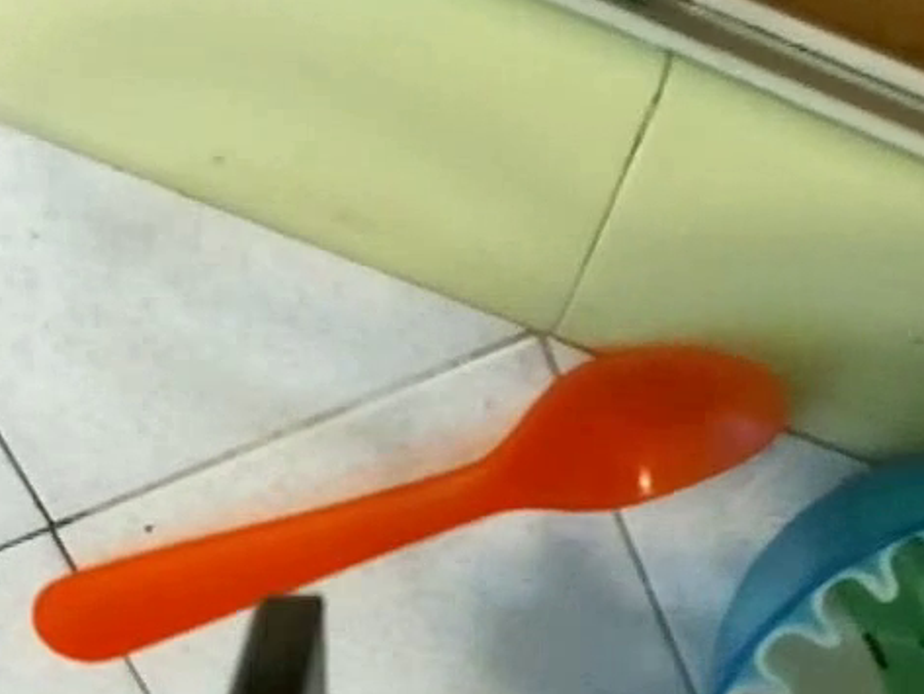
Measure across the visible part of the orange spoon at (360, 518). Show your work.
Real span ≈ 15.8 cm
Edges: (35, 632), (777, 374)
Span in the image = √((777 - 35)² + (632 - 374)²) = 786 px
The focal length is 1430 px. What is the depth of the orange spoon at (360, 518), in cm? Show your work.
Distance from the camera = focal length · real span / span in the image = 1430 · 15.8 / 786 = 28.7 cm
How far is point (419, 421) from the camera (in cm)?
28.1
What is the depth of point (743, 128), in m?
0.255
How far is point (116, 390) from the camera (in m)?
0.281
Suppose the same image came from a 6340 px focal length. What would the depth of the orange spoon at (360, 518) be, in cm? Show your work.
Distance from the camera = focal length · real span / span in the image = 6340 · 15.8 / 786 = 127.4 cm
